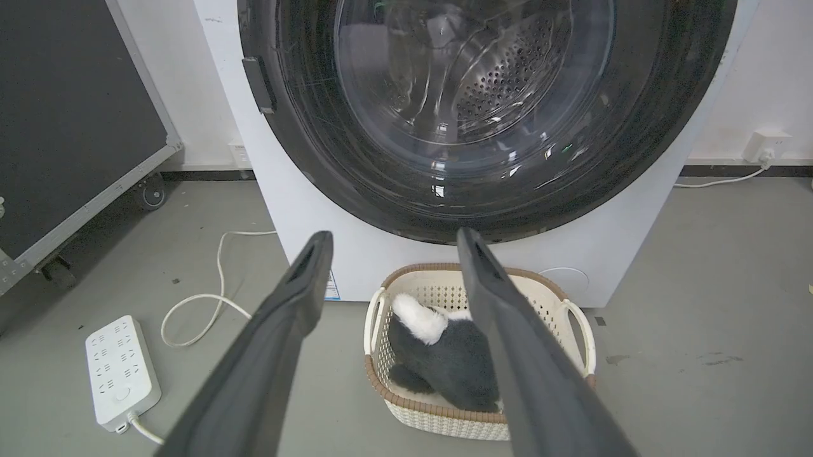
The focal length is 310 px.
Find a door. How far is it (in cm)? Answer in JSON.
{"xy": [304, 146], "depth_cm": 39.2}
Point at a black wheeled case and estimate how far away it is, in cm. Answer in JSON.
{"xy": [63, 113], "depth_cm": 69.1}
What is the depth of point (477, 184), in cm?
41.9
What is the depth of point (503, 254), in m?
0.52
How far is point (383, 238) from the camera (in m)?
0.52
